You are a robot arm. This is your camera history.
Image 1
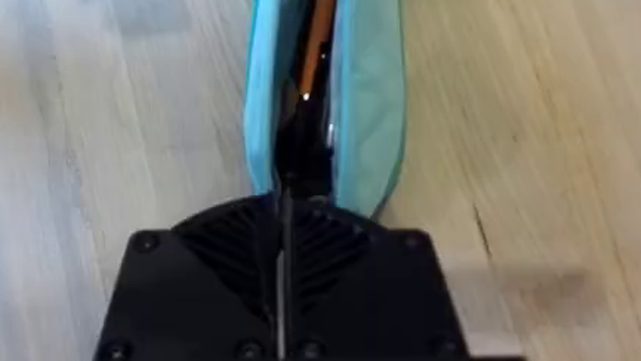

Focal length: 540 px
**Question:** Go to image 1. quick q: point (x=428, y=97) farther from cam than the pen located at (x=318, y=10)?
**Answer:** Yes

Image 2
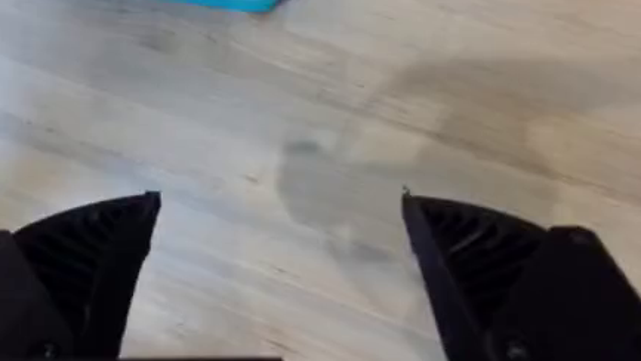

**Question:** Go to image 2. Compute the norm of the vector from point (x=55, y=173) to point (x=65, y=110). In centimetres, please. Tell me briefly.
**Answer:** Straight line: 5.6 cm.

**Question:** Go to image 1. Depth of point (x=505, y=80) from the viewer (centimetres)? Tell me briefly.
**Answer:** Maybe 32.7 cm.

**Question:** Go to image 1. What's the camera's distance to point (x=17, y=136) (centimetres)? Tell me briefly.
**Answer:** About 34.0 cm from the camera.

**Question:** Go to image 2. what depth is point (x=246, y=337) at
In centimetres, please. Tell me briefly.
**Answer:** 45.2 cm, roughly.

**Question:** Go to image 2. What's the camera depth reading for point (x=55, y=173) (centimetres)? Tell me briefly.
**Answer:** About 45.0 cm from the camera.

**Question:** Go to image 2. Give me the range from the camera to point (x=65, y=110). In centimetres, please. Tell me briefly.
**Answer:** Roughly 43.9 cm from the viewpoint.

